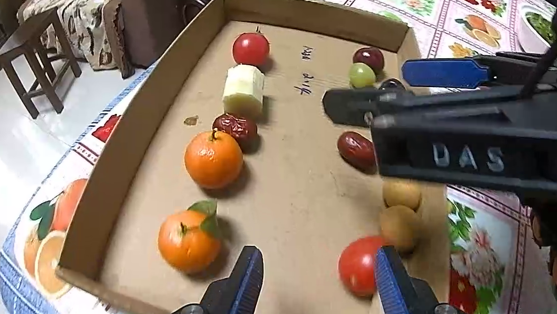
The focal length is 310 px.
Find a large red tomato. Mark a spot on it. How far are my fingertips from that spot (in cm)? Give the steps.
Where the fingertips would meet: at (318, 254), depth ≈ 13.1 cm
Large red tomato: at (357, 261), depth ≈ 15.1 cm
Forward = object depth − fingertip depth = 15.1 − 13.1 = 2.0 cm
Right of the fingertips ≈ 2.0 cm
Down from the fingertips ≈ 1.0 cm
Total distance = √(forward² + right² + down²) = √(2.0² + 2.0² + 1.0²) = 3.0 cm
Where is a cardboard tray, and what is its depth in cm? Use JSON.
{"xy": [298, 203], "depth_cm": 19.4}
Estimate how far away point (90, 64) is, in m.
1.321
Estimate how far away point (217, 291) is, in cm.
8.8
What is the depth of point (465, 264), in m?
0.190
